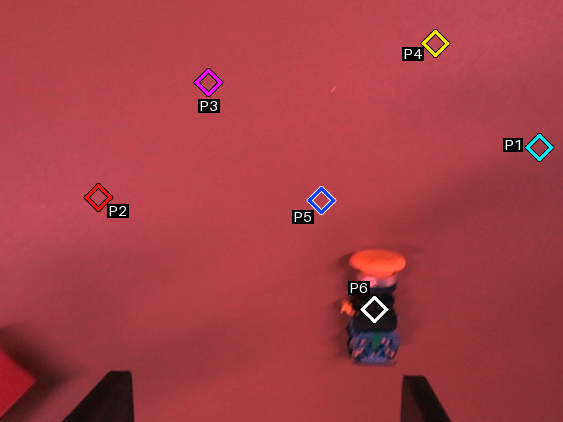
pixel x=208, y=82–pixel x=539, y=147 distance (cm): 24.4
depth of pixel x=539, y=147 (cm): 32.8
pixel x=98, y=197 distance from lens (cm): 33.8
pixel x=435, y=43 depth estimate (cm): 31.9
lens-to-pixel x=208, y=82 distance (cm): 32.6
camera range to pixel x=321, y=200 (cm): 33.6
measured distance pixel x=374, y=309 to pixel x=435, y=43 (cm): 19.2
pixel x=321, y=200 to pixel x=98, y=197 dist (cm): 16.3
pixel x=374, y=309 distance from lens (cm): 31.9
